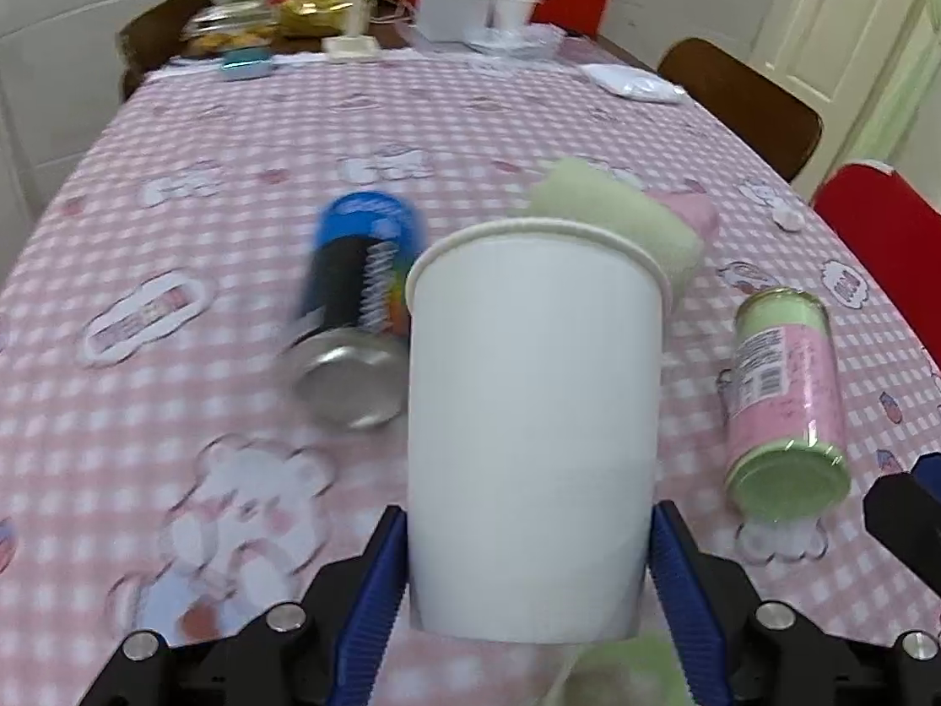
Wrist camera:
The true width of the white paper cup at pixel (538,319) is 0.055 m.
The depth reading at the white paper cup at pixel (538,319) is 0.106 m.
